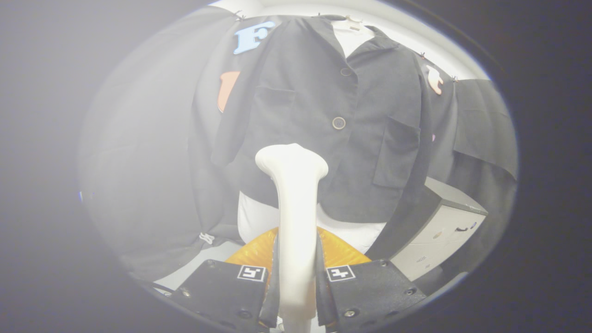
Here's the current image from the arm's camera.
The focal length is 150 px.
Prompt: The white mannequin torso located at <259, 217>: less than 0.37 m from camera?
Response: yes

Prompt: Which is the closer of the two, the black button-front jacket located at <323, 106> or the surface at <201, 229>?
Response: black button-front jacket located at <323, 106>

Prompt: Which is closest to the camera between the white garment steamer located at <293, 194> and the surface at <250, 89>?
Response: white garment steamer located at <293, 194>

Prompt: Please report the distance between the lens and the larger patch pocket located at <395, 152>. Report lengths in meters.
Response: 0.238

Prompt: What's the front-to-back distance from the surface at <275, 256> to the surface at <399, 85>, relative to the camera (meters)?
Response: 0.122

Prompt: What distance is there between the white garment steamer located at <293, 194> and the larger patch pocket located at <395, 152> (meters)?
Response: 0.223

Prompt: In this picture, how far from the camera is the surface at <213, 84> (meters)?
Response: 0.558

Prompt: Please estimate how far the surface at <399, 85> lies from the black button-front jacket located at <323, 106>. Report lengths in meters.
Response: 0.190

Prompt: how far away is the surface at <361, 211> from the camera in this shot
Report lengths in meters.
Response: 0.260

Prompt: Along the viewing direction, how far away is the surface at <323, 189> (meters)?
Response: 0.244

